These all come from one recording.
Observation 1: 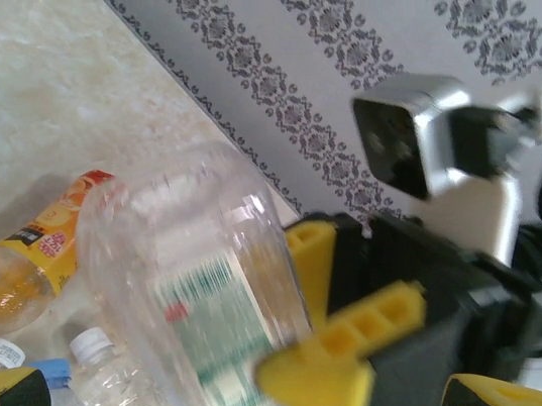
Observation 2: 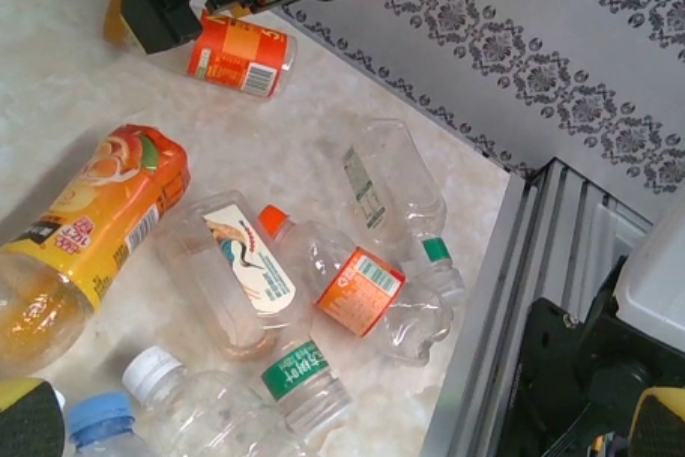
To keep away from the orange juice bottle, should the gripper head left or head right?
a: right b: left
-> a: right
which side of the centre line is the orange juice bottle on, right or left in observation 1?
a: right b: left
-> b: left
